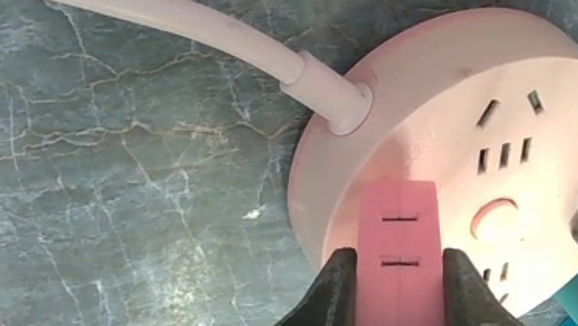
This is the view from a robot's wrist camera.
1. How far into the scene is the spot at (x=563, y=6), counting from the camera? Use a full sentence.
In camera coordinates, the spot at (x=563, y=6) has a depth of 0.179 metres.
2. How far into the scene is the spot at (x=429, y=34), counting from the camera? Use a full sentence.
In camera coordinates, the spot at (x=429, y=34) has a depth of 0.162 metres.
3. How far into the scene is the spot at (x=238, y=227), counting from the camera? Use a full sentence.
In camera coordinates, the spot at (x=238, y=227) has a depth of 0.194 metres.
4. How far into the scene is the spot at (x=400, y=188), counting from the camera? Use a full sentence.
In camera coordinates, the spot at (x=400, y=188) has a depth of 0.143 metres.
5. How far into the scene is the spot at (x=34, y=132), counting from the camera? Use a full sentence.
In camera coordinates, the spot at (x=34, y=132) has a depth of 0.163 metres.
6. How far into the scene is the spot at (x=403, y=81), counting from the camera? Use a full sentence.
In camera coordinates, the spot at (x=403, y=81) has a depth of 0.154 metres.
